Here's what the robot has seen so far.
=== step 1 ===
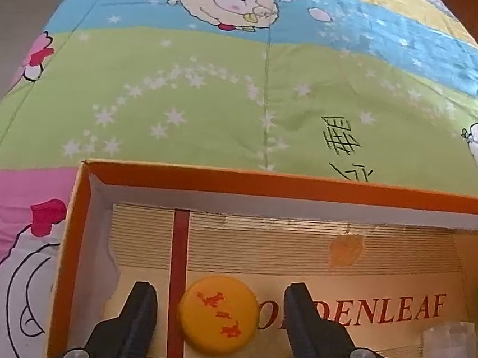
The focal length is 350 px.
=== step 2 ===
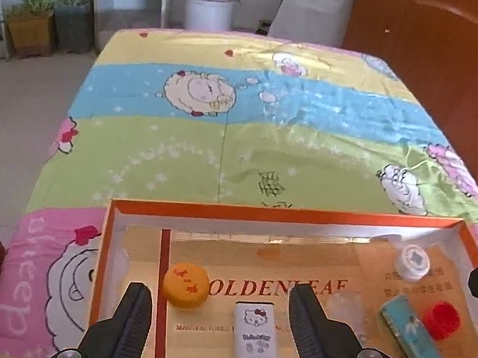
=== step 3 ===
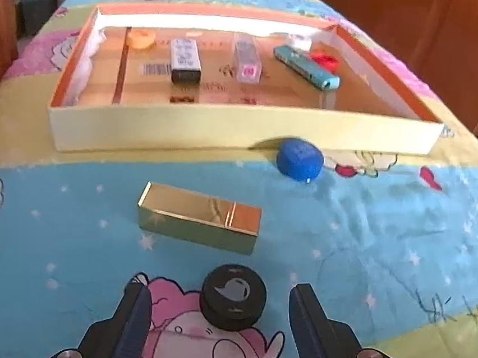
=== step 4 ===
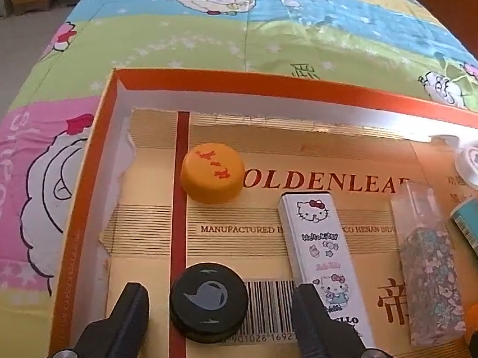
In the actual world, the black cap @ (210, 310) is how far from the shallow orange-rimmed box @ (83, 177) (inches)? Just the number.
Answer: 2.7
